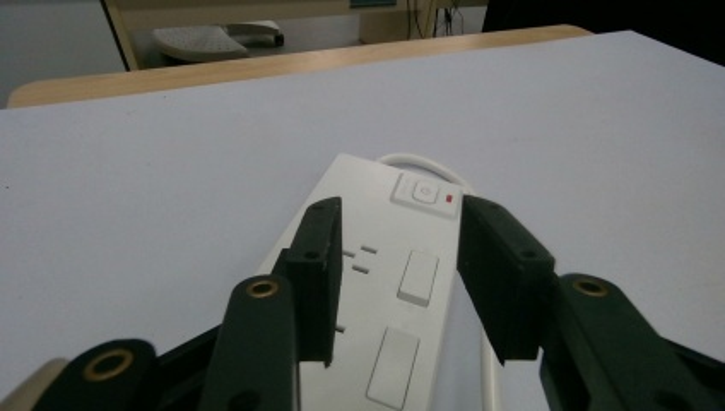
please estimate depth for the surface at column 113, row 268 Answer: 0.189 meters
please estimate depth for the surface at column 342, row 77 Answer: 0.374 meters
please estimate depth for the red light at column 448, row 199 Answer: 0.210 meters
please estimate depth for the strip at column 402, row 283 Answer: 0.165 meters
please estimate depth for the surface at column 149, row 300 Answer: 0.178 meters
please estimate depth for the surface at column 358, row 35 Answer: 2.075 meters
